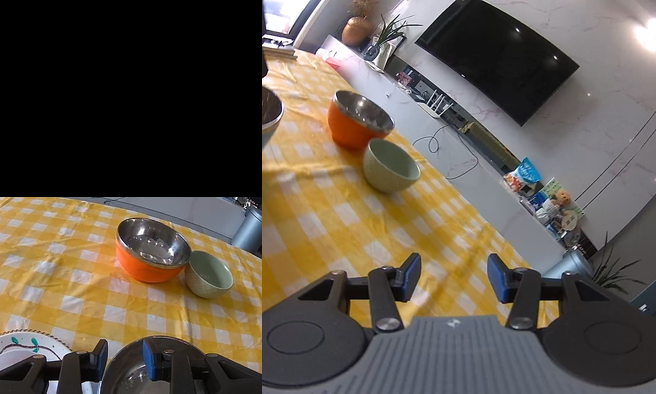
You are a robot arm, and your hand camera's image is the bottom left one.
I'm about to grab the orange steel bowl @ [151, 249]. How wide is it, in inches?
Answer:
4.5 in
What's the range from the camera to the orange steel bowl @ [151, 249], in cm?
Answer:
33.0 cm
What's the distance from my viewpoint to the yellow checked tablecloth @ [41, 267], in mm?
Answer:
294 mm
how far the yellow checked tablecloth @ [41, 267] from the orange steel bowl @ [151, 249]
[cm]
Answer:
18.5 cm
